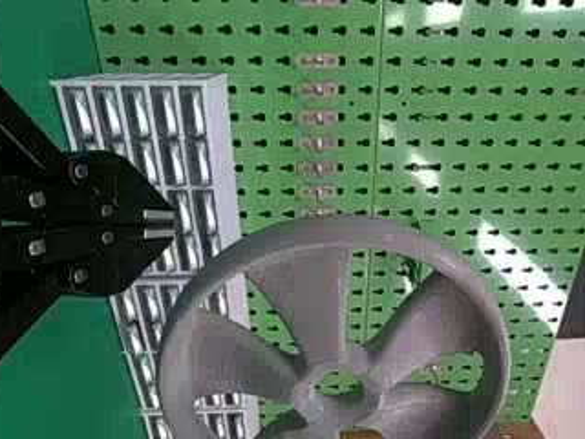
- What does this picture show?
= A black robot gripper points in from the left near a grey spoked wheel-like object, with a green pegboard and a white unit of small clear-fronted compartments behind.
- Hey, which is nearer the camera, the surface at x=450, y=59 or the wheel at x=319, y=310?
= wheel at x=319, y=310
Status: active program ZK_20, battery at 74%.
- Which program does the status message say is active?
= ZK_20
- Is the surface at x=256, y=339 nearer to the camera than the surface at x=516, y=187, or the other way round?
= surface at x=256, y=339
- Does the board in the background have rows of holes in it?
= Yes, the green board is covered in rows of holes.
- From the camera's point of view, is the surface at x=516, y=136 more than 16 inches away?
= Yes.
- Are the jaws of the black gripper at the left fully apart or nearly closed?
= The gripper's jaws are nearly closed, with just a narrow gap between the tips.
